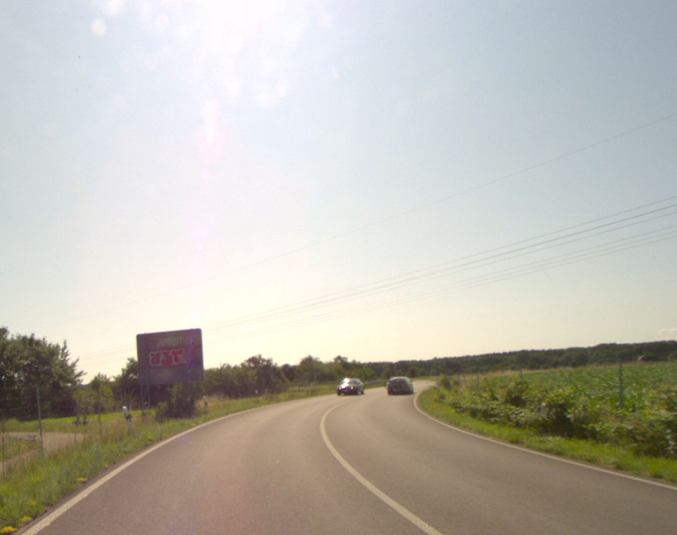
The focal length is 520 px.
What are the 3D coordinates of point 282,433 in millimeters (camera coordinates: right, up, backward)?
(-1637, -5037, -15790)

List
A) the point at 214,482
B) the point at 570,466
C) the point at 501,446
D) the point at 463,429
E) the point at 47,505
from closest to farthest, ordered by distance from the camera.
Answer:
1. the point at 47,505
2. the point at 214,482
3. the point at 570,466
4. the point at 501,446
5. the point at 463,429

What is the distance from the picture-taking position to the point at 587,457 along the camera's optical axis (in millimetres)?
11680

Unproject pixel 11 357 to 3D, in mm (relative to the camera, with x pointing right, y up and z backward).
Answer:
(-28437, -6829, -39990)

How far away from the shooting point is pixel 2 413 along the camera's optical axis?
38172 millimetres

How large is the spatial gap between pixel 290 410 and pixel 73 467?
1987 centimetres

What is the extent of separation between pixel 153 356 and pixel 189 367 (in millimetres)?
2585

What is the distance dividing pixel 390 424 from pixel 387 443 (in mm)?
5454

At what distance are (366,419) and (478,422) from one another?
4011mm

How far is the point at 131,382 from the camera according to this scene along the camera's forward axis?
2549 inches

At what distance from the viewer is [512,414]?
1761 cm

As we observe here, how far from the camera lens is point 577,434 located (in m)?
14.3

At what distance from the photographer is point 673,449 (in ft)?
36.4

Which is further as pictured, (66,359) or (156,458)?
(66,359)

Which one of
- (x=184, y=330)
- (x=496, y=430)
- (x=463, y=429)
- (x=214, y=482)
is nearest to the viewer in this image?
(x=214, y=482)

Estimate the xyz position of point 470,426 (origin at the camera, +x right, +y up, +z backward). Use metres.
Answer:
(4.20, -5.16, -18.05)

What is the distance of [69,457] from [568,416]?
1225cm

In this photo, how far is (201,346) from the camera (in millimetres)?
25973

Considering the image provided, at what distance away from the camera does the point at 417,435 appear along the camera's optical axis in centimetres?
1612

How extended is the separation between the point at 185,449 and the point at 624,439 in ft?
29.9

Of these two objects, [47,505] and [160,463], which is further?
[160,463]

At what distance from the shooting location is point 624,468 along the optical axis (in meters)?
10.3

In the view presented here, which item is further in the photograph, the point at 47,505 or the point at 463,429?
the point at 463,429
